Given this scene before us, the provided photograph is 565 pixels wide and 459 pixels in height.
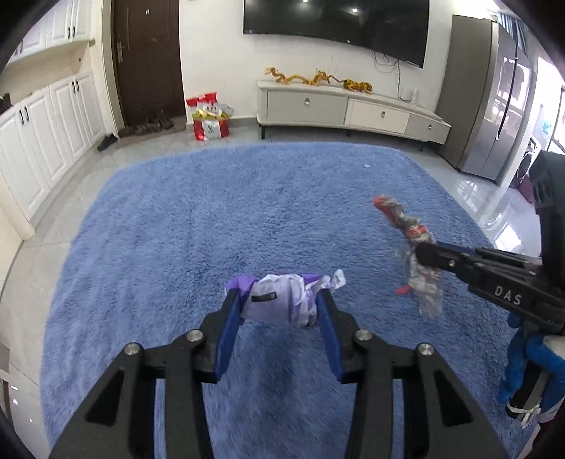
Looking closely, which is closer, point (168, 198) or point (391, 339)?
point (391, 339)

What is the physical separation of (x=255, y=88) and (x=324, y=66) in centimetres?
56.9

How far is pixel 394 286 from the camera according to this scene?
6.98 inches

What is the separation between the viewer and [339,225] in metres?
0.23

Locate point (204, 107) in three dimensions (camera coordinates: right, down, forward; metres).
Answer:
(-0.532, -0.928, 1.268)

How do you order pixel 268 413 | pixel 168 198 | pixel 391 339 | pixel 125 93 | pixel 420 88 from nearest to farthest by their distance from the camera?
pixel 268 413 < pixel 391 339 < pixel 168 198 < pixel 420 88 < pixel 125 93

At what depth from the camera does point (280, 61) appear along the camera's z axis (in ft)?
3.96

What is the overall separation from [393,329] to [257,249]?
0.466 feet

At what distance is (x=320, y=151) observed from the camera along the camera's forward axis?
338 millimetres

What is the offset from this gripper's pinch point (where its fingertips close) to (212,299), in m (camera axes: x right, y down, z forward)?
(-0.054, 0.015, 0.035)

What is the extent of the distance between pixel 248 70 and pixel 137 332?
1718 mm

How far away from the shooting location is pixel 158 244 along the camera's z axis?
0.659 feet

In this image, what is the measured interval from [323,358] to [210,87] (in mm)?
1784

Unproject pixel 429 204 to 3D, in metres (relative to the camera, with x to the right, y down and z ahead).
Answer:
(0.225, -0.050, 0.264)

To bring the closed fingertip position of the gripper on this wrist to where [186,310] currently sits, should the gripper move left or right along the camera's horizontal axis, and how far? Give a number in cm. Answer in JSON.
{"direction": "left", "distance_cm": 7.5}

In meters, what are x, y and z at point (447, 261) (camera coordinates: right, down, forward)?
(0.128, 0.018, 0.127)

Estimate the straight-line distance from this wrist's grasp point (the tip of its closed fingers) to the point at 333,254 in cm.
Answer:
8.9

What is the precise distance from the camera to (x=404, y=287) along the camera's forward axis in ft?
0.58

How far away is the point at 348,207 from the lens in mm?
246

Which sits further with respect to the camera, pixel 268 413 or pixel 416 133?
pixel 416 133

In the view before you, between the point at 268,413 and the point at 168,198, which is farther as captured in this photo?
the point at 168,198

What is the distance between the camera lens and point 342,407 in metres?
0.11

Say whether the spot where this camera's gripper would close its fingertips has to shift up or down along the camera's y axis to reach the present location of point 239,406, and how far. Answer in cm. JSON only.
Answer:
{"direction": "down", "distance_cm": 7.9}

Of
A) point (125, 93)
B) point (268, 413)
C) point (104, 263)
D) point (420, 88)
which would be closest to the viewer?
point (268, 413)

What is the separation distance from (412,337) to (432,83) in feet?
7.90

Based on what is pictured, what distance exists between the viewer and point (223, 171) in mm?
287
